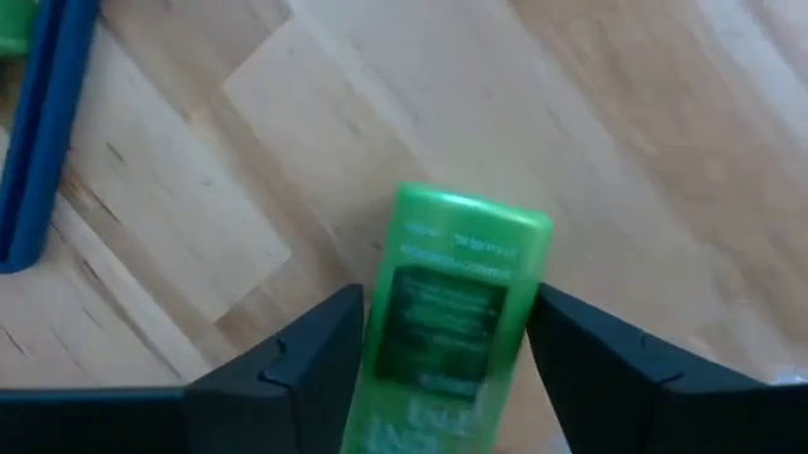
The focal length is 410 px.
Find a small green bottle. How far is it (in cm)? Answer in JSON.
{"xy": [451, 303], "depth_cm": 8.6}
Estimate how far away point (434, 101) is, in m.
0.101
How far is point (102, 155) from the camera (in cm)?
11.1
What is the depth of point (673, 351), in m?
0.068
